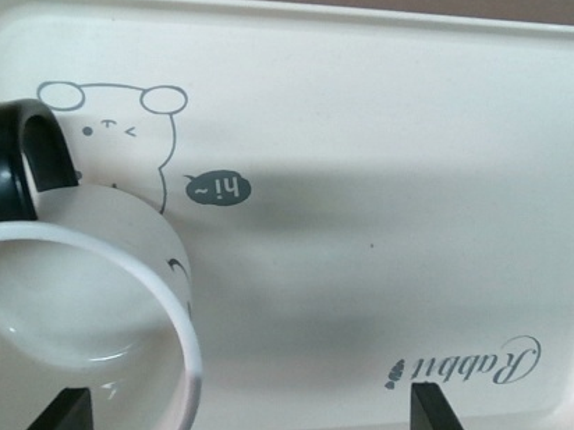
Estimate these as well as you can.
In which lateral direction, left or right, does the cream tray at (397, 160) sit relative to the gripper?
right
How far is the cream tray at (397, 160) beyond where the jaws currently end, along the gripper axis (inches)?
3.7 in
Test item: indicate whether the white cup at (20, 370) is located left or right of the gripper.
left
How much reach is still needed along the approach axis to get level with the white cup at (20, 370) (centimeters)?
4.4 cm
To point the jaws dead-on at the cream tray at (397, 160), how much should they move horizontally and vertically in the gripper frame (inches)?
right: 2.4 in, then up: 2.7 in
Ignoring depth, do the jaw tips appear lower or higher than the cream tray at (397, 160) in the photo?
lower
